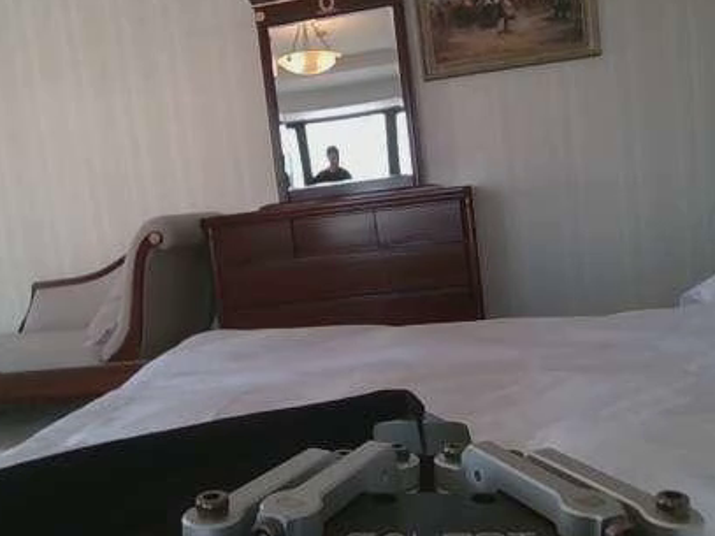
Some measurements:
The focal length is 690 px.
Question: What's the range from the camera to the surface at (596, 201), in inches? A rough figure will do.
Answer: 123 in

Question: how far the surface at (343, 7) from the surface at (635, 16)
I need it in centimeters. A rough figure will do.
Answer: 131 cm

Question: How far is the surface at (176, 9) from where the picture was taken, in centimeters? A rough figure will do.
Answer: 341 cm

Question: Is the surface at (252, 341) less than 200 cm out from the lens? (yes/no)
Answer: yes

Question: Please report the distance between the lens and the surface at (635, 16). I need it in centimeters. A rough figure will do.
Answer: 300 cm

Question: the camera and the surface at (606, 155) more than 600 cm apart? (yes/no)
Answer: no

